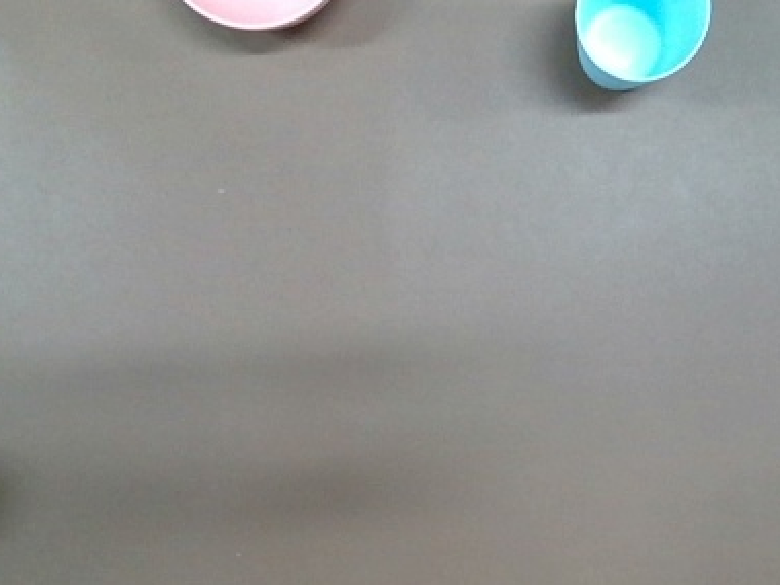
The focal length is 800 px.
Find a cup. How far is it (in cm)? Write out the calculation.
Position in the image: (643, 1)
Edges: (575, 15), (711, 15)
Apparent size = 711 − 575 = 136 px
Physical size ≈ 8.3 cm
Depth = focal length × physical size ÷ apparent size = 800 × 8.3 ÷ 136 = 48.8 cm
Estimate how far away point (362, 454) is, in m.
0.60
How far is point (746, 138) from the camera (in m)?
0.54
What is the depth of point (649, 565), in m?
0.59
